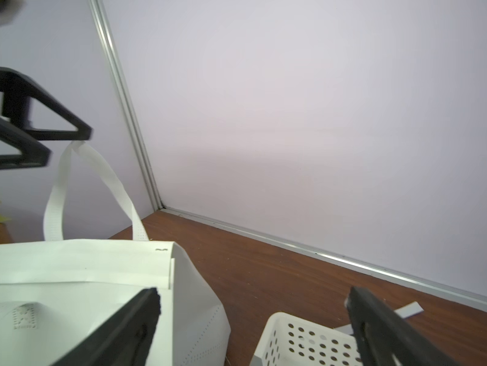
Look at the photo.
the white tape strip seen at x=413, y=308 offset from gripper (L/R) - right 30 cm
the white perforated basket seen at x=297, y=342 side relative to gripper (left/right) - right
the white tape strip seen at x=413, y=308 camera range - 37 cm
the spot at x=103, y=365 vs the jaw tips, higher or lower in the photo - lower
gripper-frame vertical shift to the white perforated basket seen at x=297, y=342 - down 23 cm
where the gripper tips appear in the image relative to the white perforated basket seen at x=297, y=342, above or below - above
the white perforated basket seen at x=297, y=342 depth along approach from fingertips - 10 cm
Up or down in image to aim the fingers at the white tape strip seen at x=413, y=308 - down
